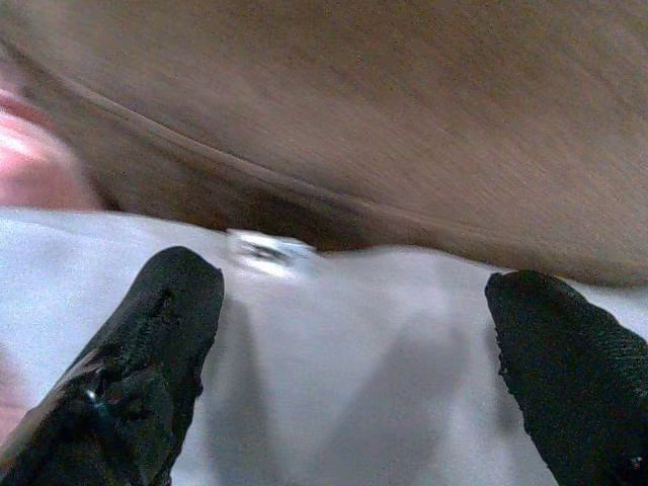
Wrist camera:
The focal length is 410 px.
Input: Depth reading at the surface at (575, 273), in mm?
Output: Roughly 153 mm.
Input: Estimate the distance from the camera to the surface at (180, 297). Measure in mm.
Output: 77 mm or so.
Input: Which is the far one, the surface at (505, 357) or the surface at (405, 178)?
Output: The surface at (405, 178), it's more distant.
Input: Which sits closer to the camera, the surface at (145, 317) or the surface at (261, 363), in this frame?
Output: The nearer one is the surface at (145, 317).
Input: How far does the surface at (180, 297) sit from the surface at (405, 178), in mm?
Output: It's about 96 mm.
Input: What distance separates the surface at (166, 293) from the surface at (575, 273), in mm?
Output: Straight line: 148 mm.
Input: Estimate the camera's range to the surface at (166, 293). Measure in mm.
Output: It's roughly 75 mm from the lens.
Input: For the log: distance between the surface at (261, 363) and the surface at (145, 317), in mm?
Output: About 45 mm.
